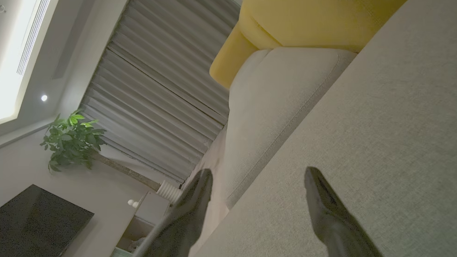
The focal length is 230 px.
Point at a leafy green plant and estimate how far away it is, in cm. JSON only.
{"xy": [72, 139], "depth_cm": 289.0}
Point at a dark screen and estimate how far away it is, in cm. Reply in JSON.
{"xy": [14, 240], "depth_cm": 190.9}
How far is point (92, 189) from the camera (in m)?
2.938
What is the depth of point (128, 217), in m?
2.934
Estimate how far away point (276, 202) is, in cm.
31.7
